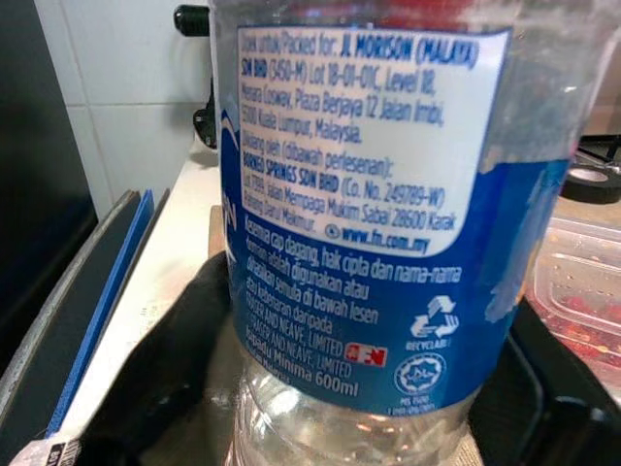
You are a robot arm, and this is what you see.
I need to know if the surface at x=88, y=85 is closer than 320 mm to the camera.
No.
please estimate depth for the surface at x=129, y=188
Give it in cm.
55.6 cm.
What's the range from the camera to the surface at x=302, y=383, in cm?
6.2 cm.
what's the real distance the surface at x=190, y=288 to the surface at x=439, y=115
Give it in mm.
53 mm.
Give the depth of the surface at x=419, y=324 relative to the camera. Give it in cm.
5.5 cm.
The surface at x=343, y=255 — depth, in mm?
53 mm.
